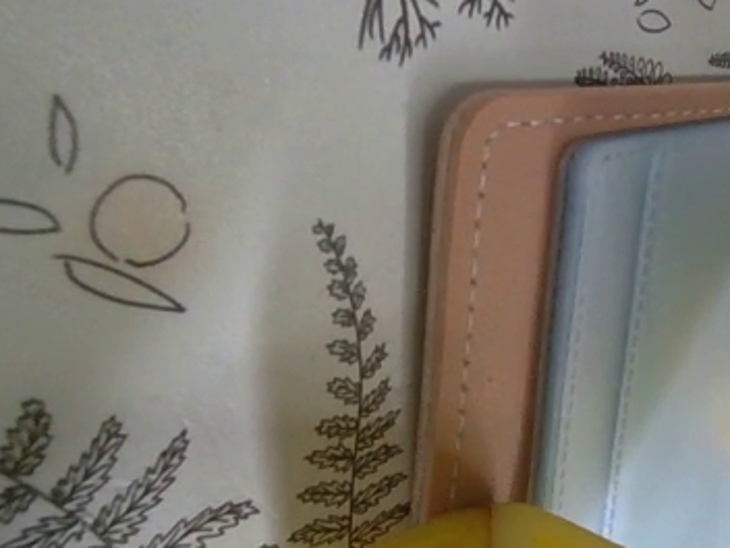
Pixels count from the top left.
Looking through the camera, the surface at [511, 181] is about 0.078 meters away.
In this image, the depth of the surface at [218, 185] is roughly 0.066 meters.
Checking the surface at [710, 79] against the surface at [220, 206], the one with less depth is the surface at [220, 206].
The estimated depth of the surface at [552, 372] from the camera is 0.087 meters.
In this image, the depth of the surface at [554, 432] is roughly 0.089 meters.
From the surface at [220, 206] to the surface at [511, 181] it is 0.028 meters.
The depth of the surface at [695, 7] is 0.093 meters.
